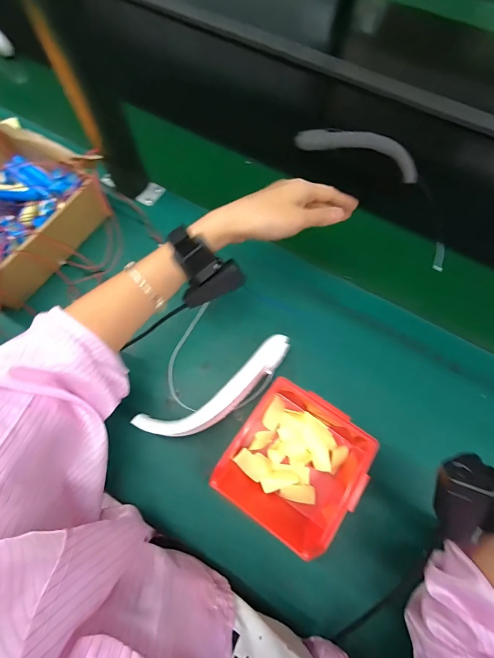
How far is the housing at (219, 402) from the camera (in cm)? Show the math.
Edge pixels: (137, 428), (289, 340)
Real size ~ 20.7 cm
Size in pixels = sqrt((289 - 137)**2 + (428 - 340)**2) = 176 px
Focal length ~ 320 px
Distance = focal length * real size / size in pixels = 320 * 20.7 / 176 = 37.6 cm
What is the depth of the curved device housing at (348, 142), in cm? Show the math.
Edge pixels: (296, 135), (418, 174)
Real size ~ 20.5 cm
Size in pixels = sqrt((418 - 296)**2 + (174 - 135)**2) = 128 px
Distance = focal length * real size / size in pixels = 320 * 20.5 / 128 = 51.2 cm
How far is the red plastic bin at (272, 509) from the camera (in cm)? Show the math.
Edge pixels: (340, 409), (260, 526)
Real size ~ 15.2 cm
Size in pixels = sqrt((340 - 260)**2 + (526 - 409)**2) = 142 px
Distance = focal length * real size / size in pixels = 320 * 15.2 / 142 = 34.3 cm
